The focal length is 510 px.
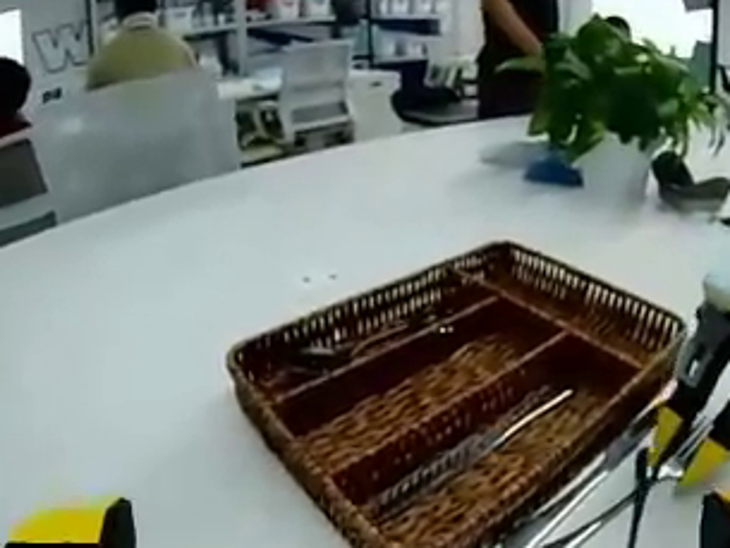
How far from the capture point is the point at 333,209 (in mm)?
846

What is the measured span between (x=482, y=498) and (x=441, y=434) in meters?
0.058

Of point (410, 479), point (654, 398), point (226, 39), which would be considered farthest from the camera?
point (226, 39)

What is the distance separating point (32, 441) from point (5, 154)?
1433 millimetres

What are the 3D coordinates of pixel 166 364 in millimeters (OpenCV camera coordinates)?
(-201, 90, 476)

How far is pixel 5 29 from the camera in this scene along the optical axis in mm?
2104

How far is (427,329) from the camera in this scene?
0.455 m

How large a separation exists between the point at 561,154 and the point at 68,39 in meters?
5.144

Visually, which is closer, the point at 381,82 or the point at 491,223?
the point at 491,223

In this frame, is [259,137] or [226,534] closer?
[226,534]

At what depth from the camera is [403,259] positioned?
0.658 meters

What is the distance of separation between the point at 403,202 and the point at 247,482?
1.976 ft

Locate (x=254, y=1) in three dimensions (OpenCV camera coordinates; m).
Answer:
(-1.206, -2.898, 4.747)

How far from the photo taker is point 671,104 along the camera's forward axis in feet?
2.095

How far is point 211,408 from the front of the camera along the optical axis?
0.420 metres

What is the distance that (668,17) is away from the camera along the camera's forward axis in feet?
13.606

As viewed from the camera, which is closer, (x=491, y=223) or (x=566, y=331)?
(x=566, y=331)

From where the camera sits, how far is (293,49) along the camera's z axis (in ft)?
8.565

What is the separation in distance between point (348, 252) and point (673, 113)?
53.6 cm

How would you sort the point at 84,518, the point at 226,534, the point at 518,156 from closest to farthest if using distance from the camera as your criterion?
the point at 84,518 → the point at 226,534 → the point at 518,156

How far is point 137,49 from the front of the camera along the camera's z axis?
1.860 m

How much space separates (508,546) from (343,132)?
115.91 inches

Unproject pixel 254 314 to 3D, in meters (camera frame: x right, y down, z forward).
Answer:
(-0.123, 0.045, 0.555)
